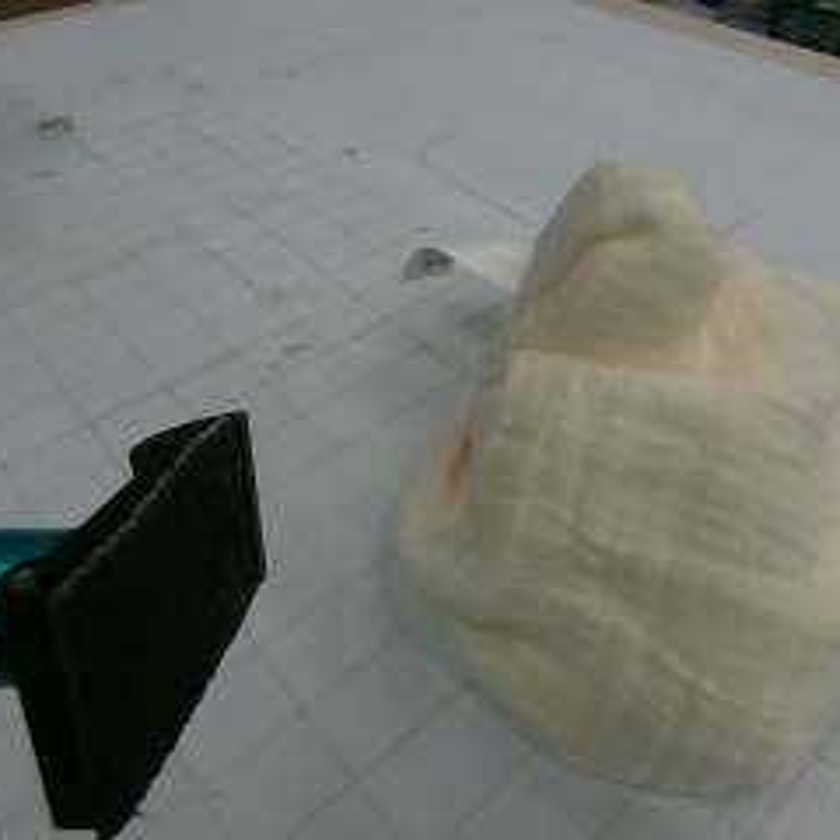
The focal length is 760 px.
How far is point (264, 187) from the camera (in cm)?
32.6
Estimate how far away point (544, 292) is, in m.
0.155
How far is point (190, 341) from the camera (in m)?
0.249
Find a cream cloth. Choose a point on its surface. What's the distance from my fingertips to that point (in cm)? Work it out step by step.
Where the fingertips would meet: pixel (555, 477), depth ≈ 11.2 cm
Cream cloth: pixel (649, 516), depth ≈ 13.8 cm
Ahead = object depth − fingertip depth = 13.8 − 11.2 = 2.6 cm
Right of the fingertips ≈ 1.9 cm
Down from the fingertips ≈ 0.9 cm
Total distance = √(ahead² + right² + down²) = √(2.6² + 1.9² + 0.9²) = 3.3 cm
